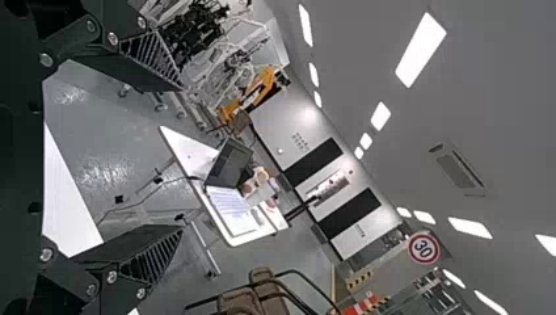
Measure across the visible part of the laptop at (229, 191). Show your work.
Actual size ≈ 38.5 cm
Opposite edges: (226, 141), (233, 235)
Size in the image = √((233 - 226)² + (235 - 141)²) = 94 px
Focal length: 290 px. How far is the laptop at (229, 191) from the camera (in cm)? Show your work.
Distance = focal length · actual size / size in the image = 290 · 38.5 / 94 = 118.8 cm
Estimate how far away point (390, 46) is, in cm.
353.5
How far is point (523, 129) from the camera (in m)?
2.430
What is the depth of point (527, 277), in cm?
413.5
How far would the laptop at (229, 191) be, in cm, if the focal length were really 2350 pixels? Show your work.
Distance = focal length · actual size / size in the image = 2350 · 38.5 / 94 = 962.5 cm
